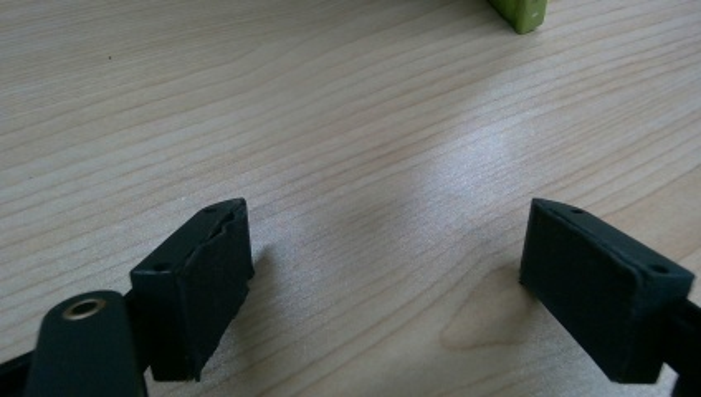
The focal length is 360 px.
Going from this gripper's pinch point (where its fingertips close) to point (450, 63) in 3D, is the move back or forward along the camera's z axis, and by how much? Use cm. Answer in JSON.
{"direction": "forward", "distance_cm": 2.9}

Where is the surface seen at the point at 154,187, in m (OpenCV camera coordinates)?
(-0.064, -0.004, 0.116)

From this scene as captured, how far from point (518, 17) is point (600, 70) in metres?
0.039

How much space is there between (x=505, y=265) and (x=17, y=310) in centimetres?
13.6

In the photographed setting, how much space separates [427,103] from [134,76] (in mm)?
115

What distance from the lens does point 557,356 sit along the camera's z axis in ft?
0.298

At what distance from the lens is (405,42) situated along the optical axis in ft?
0.490

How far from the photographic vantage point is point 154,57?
146 mm

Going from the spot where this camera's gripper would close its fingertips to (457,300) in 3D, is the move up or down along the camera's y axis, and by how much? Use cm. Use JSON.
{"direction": "down", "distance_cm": 2.0}

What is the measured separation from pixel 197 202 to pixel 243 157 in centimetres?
2.1

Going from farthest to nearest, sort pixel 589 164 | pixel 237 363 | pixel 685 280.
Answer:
pixel 589 164 > pixel 237 363 > pixel 685 280

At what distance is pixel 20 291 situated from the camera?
0.100 m

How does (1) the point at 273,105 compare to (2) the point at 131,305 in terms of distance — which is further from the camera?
(1) the point at 273,105

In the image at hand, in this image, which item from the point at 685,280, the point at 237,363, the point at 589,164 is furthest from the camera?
the point at 589,164

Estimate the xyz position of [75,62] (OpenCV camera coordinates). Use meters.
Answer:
(-0.113, -0.056, 0.145)

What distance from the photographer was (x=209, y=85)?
5.45 inches

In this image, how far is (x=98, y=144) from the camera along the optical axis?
125 millimetres

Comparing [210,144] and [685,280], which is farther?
[210,144]

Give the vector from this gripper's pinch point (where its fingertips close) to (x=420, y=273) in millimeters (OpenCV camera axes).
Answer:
(10, 14, -12)

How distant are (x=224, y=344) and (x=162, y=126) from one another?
0.081 metres

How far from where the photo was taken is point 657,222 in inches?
4.27

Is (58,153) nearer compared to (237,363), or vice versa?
(237,363)

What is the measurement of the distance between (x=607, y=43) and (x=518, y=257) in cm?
10.9

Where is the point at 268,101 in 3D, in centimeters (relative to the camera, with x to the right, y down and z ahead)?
(-3.1, -3.6, 13.4)

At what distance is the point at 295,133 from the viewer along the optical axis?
0.126 m

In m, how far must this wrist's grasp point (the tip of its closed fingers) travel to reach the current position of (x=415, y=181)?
0.018

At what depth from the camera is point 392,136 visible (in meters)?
0.125
